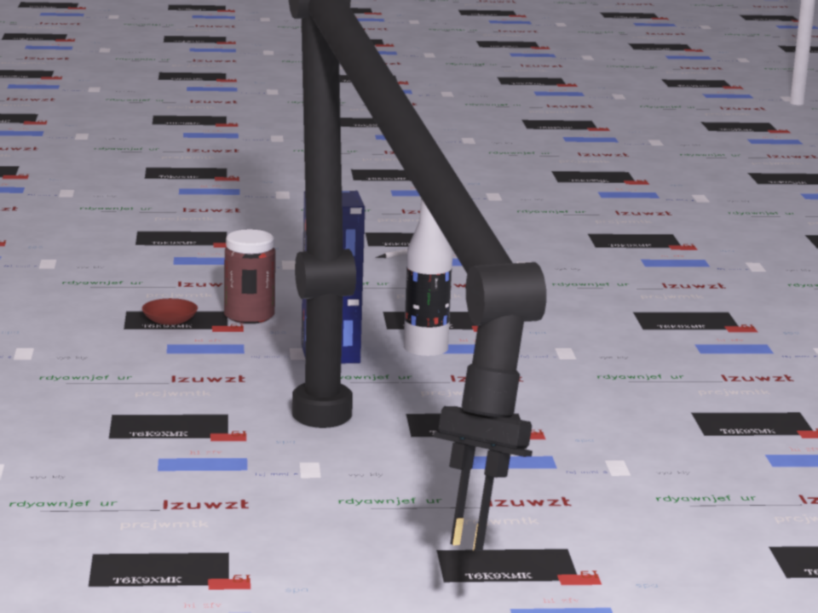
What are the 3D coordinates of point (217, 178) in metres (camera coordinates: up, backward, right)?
(0.221, -3.233, -0.329)

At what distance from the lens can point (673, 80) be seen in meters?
4.049

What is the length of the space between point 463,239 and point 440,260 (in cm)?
65.2

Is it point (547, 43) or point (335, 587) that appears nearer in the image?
point (335, 587)

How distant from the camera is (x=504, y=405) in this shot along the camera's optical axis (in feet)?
5.728

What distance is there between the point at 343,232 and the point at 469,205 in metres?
0.580

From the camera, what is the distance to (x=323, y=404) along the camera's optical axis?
7.381 ft

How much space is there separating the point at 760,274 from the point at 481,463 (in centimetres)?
84.3

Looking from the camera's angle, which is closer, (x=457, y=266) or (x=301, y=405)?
(x=301, y=405)

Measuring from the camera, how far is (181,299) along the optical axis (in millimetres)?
2611

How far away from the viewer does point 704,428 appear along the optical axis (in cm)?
230.4

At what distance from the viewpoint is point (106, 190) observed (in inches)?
123.77

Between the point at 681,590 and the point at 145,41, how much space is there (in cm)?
261.7

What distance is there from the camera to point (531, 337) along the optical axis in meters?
2.573

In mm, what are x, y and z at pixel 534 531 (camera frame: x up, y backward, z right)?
(-243, -2028, 136)

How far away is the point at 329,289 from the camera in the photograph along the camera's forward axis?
2210 millimetres

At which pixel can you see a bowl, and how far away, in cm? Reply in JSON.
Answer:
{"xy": [169, 311], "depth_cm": 260.4}

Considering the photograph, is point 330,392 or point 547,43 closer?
point 330,392

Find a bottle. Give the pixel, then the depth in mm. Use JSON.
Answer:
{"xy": [428, 289], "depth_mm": 2464}
